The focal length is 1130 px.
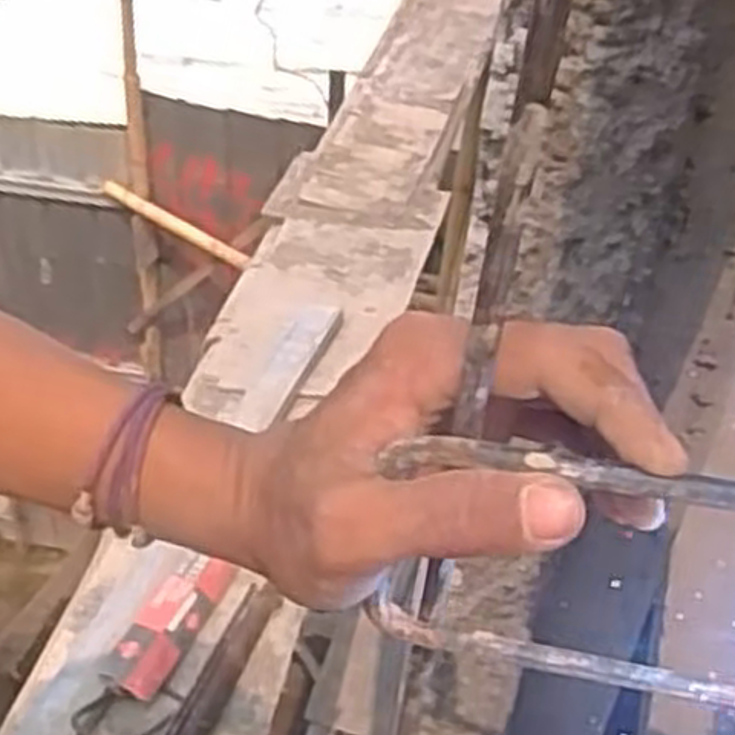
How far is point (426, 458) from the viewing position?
29.2 cm

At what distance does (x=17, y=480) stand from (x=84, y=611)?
4.467ft

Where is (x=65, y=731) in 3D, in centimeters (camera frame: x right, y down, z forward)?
(-39.0, 47.0, 142.5)

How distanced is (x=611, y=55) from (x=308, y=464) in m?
0.35

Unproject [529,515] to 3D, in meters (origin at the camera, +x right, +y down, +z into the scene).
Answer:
(0.040, 0.037, 0.281)

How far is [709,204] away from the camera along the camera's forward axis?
90.1 centimetres

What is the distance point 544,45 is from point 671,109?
0.41 meters

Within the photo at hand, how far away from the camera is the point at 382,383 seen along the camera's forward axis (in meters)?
0.31

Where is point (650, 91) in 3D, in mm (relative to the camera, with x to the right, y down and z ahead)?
(146, -141, 601)

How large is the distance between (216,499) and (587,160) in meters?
0.35

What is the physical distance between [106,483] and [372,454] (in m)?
0.09

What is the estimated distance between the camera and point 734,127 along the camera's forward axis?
34.03 inches

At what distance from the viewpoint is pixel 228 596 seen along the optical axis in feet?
5.28

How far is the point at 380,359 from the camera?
309 millimetres

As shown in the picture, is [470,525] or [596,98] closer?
[470,525]

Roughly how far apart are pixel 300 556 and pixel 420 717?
0.65 m

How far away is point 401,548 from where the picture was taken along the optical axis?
282 mm

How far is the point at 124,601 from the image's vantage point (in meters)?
1.59

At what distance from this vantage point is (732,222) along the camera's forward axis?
90.1cm
